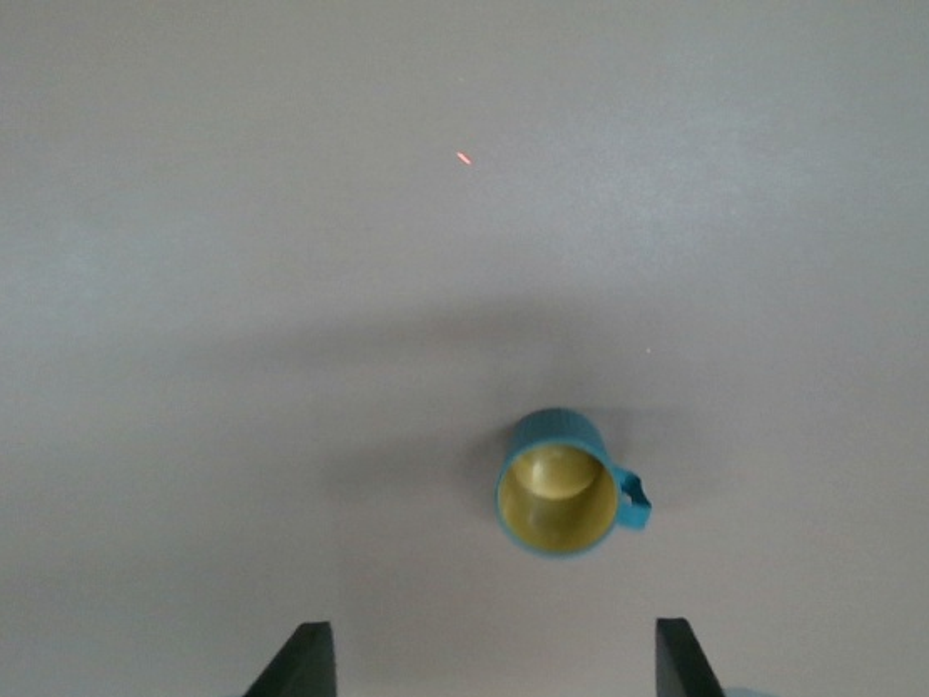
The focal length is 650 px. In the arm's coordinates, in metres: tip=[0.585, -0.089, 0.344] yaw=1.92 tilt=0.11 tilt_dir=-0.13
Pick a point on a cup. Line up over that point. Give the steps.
Cup: at (560, 487)
Where the gripper would land: (540, 387)
Gap right in the image ≈ 0.016 m
Gap up in the image ≈ -0.080 m
Image right, in the arm's axes = (cos(yaw), sin(yaw)) = (cos(1.92), sin(1.92)) = (-0.342, 0.940)
Image up, in the arm's axes = (-sin(yaw), cos(yaw)) = (-0.940, -0.342)
Move = gap right × image right + gap up × image up = 0.016 × (-0.342, 0.940) + (-0.080) × (-0.940, -0.342) = (0.070, 0.042) m
Target = tip + move = (0.585, -0.089) + (0.070, 0.042) = (0.655, -0.047) m
Length of the move = √(0.070² + 0.042²) = 0.082 m
Lined up already (within 0.02 m)? 0.082 ≥ 0.02, so no
